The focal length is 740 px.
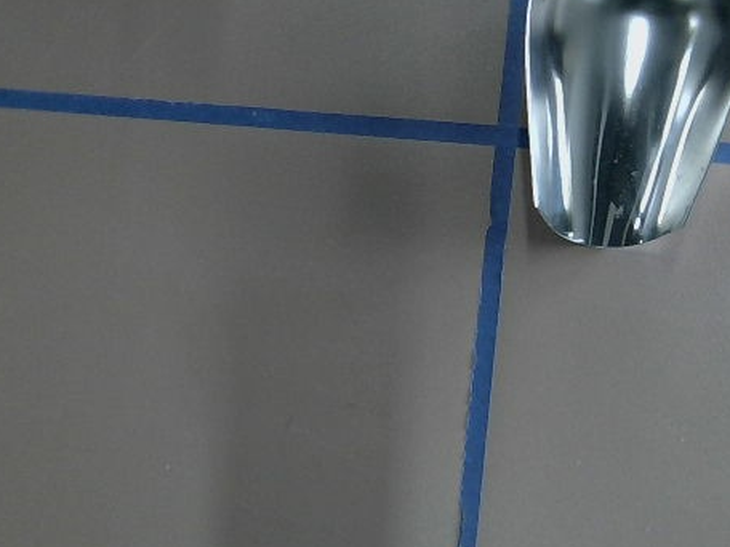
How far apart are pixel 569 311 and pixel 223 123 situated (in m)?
0.196

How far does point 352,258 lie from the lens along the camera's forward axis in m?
0.369

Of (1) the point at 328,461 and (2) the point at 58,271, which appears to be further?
(2) the point at 58,271

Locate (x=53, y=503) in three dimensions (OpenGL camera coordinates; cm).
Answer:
(-15.8, -11.7, -38.8)

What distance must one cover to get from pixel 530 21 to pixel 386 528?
0.814 feet

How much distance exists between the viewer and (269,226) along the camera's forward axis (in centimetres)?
37.6

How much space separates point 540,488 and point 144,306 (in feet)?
0.711

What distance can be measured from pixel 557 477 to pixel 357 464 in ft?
0.320

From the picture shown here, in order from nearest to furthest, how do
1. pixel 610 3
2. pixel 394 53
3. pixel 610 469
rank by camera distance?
1. pixel 610 3
2. pixel 610 469
3. pixel 394 53

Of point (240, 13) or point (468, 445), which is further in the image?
point (240, 13)

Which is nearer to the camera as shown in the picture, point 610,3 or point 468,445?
point 610,3

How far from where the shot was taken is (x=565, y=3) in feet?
1.066

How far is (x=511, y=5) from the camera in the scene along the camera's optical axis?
1.187 ft

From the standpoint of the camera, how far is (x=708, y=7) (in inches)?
12.18

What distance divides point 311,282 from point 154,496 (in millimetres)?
134

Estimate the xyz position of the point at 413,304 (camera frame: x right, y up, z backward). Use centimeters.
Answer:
(2.4, -1.5, -36.3)

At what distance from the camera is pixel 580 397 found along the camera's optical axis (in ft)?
1.145

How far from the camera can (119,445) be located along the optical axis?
15.09 inches

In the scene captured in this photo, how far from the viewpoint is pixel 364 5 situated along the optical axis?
1.224ft

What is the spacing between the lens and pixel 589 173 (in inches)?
13.05

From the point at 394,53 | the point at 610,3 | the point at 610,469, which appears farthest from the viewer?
the point at 394,53

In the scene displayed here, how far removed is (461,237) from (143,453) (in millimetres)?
194

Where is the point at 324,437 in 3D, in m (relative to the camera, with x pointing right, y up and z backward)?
(-0.020, -0.081, -0.368)
